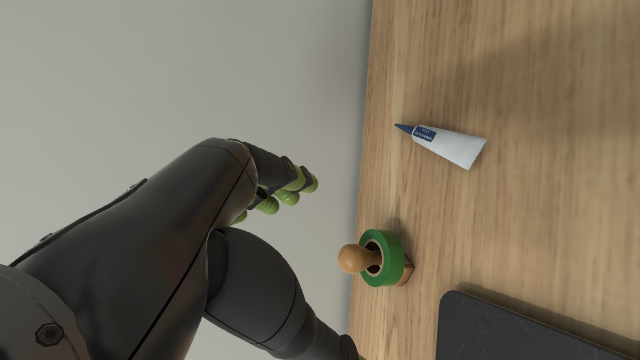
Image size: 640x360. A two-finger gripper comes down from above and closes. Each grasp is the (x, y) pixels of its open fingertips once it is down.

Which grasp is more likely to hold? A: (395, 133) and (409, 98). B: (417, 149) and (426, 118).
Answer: B

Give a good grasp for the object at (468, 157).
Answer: [[426, 157], [443, 116]]

